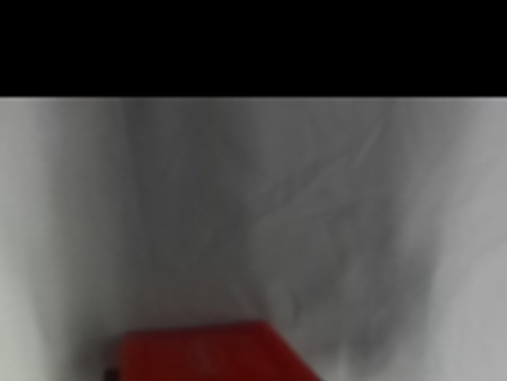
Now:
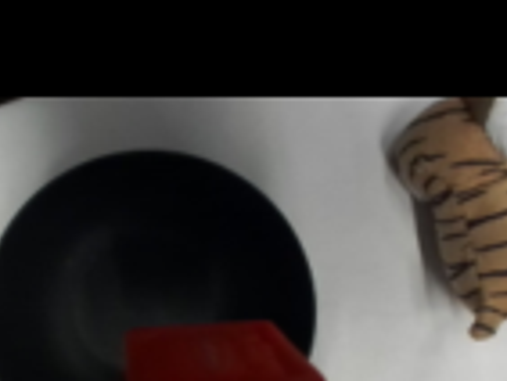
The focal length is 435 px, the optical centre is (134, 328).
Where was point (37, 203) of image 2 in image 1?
out of view
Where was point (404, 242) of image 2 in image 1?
out of view
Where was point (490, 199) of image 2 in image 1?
out of view
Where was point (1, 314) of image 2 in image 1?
out of view
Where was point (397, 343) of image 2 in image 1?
out of view
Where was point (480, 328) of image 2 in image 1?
out of view
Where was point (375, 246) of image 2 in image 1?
out of view
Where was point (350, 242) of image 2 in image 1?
out of view
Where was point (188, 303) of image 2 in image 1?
out of view
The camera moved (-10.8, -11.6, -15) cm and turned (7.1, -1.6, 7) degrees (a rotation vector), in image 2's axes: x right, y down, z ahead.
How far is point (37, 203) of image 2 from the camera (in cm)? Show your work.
In image 1: out of view, so can't triangulate
Depth ~ 22.6 cm
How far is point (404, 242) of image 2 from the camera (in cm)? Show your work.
In image 1: out of view, so can't triangulate
Depth ~ 27.6 cm
